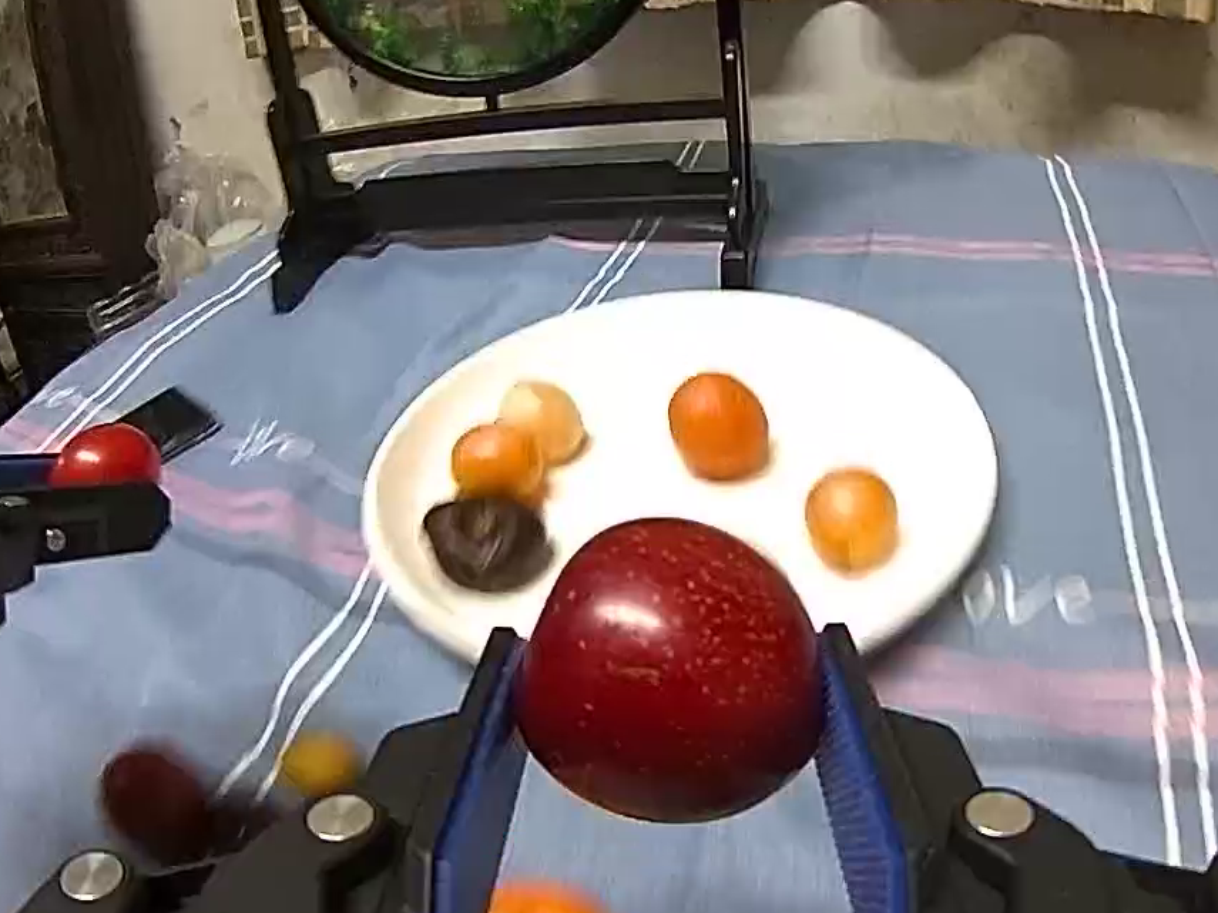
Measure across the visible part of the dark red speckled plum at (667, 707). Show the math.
Actual span ≈ 3.9 cm
Edge pixels: (624, 816), (736, 538)
Span in pixels = √((736 − 624)² + (816 − 538)²) = 300 px
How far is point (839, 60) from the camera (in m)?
1.097
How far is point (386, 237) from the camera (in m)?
0.660
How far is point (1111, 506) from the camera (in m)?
0.323
